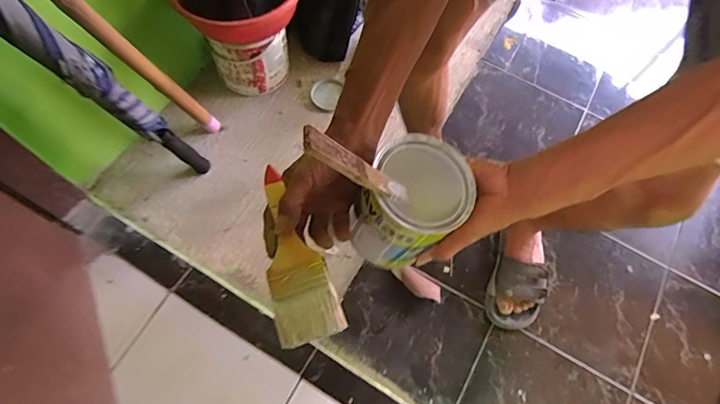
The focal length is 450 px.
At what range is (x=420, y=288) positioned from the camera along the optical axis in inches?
37.48

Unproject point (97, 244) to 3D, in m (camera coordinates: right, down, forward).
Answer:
(-0.525, 0.085, 0.917)

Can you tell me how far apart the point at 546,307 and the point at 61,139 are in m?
1.081

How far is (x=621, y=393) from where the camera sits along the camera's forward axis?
2.962 ft

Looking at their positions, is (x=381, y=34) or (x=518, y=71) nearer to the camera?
(x=381, y=34)

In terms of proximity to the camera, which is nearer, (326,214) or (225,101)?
(326,214)

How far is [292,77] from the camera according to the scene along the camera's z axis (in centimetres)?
113.3

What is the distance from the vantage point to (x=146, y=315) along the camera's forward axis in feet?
2.895

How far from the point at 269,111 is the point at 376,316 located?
0.545m

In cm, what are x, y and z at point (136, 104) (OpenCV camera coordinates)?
(-38.1, -16.7, 78.2)

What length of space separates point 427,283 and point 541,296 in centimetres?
23.2

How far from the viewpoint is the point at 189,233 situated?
96.7 centimetres

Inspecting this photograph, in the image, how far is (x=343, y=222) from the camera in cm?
48.7

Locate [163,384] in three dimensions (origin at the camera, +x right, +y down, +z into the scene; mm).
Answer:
(-358, 332, 834)

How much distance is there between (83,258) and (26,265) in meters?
0.105

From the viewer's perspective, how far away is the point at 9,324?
82.1 centimetres

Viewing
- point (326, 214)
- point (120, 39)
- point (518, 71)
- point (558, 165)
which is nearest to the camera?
point (558, 165)

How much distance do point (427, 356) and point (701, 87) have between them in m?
0.701

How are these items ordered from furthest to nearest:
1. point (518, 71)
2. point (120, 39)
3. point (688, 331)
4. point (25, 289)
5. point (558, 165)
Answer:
point (518, 71)
point (688, 331)
point (25, 289)
point (120, 39)
point (558, 165)

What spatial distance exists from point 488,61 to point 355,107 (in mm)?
881

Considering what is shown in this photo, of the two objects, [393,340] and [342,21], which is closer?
[393,340]

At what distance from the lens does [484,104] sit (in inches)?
45.12

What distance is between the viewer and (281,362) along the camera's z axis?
2.814 ft
